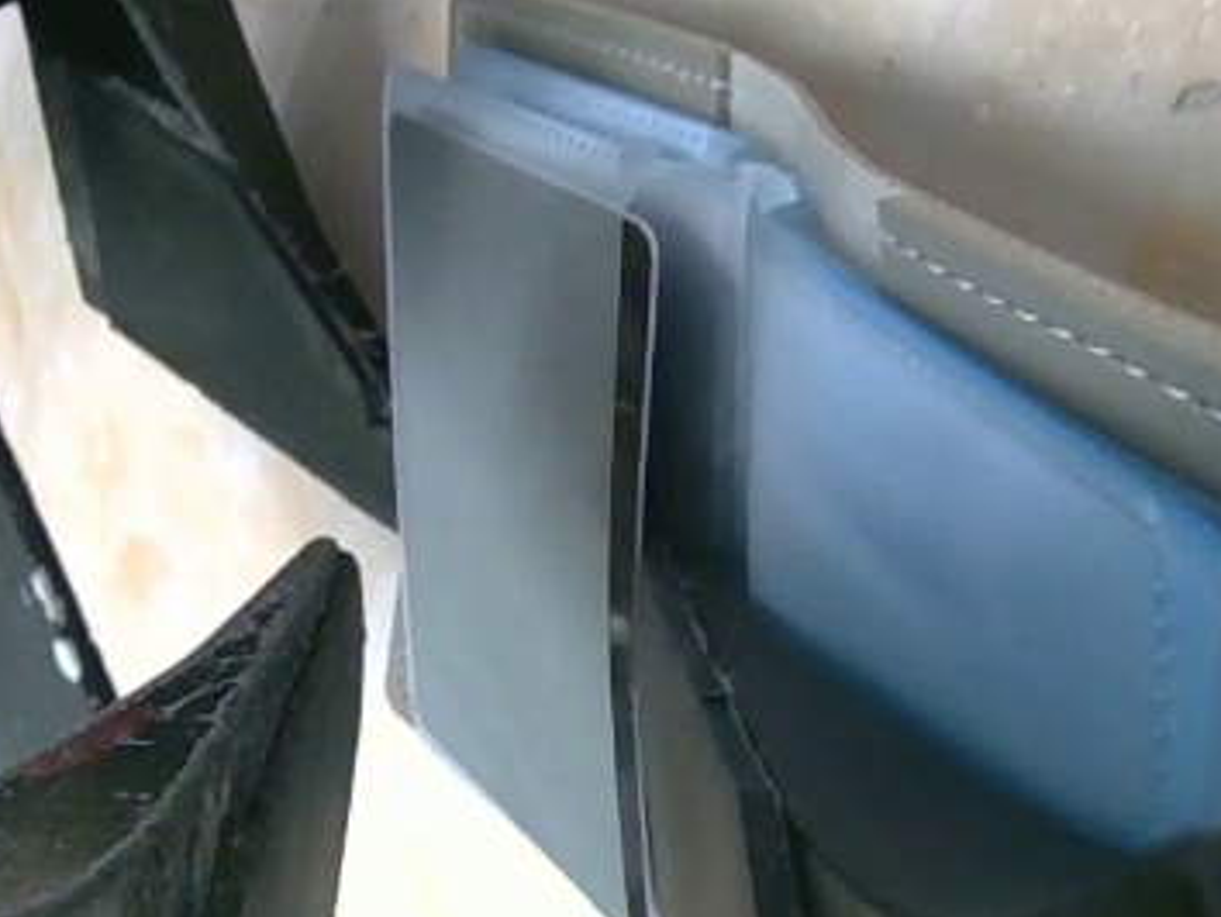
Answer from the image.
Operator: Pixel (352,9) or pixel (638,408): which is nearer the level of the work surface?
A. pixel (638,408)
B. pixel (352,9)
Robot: B
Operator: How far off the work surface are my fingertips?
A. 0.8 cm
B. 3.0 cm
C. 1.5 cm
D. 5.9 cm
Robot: B
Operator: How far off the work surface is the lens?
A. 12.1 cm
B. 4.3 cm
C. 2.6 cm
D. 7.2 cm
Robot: A
